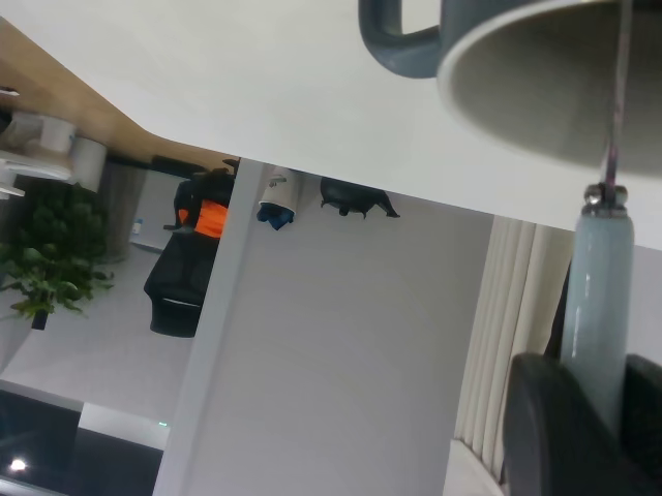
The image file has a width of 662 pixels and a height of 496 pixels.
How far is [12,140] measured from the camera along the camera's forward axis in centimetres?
378.7

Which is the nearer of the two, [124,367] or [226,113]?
[226,113]

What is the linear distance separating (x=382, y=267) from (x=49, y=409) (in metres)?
3.939

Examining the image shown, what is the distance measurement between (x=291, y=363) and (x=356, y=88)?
3.172ft

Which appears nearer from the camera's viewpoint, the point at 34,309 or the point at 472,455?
the point at 472,455

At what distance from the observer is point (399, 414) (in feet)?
4.226

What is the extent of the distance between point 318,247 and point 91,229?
335.7 centimetres

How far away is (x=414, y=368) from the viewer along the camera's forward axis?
1.292m

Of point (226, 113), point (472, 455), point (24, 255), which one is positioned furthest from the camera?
point (24, 255)

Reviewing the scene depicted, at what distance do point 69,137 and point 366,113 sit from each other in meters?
3.736

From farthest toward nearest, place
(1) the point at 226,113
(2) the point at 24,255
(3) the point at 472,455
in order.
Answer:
(2) the point at 24,255, (3) the point at 472,455, (1) the point at 226,113

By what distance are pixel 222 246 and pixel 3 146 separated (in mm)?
3060

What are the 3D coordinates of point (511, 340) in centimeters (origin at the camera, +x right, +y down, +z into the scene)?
(27.7, 13.6, 101.5)

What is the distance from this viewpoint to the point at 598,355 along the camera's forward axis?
4.36 inches

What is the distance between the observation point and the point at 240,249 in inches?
53.13

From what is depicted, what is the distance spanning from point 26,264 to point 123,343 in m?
0.824

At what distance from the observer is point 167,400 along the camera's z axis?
432.9 cm

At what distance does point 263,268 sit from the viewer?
1341mm

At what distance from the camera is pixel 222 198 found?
2649mm

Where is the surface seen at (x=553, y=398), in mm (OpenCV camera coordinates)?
(36, 24, 106)

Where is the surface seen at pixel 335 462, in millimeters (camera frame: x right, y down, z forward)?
(-4, 422, 1297)

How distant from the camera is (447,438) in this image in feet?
4.181
